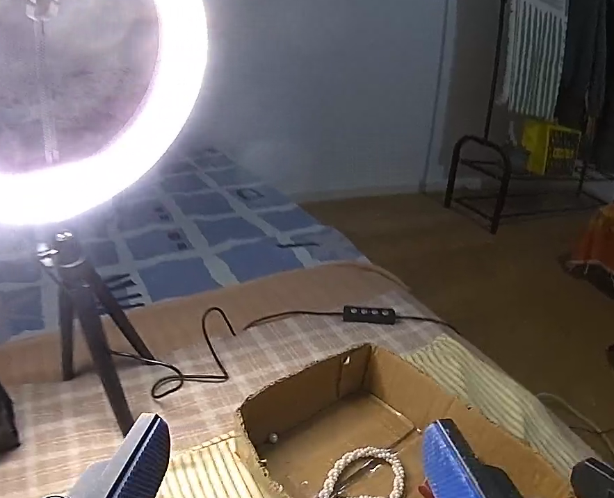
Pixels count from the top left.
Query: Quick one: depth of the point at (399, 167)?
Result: Approx. 2.137 metres.
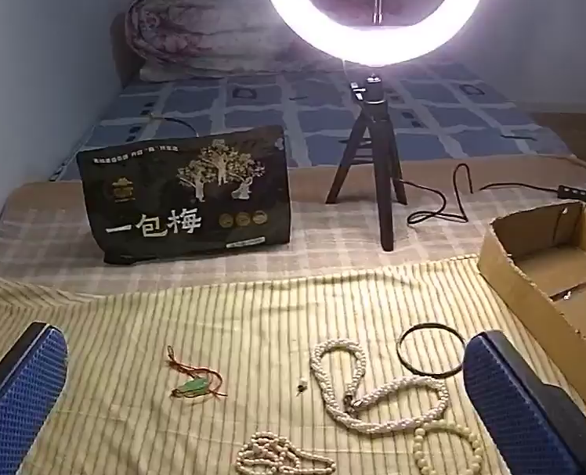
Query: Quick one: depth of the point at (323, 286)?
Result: Approx. 0.518 metres.
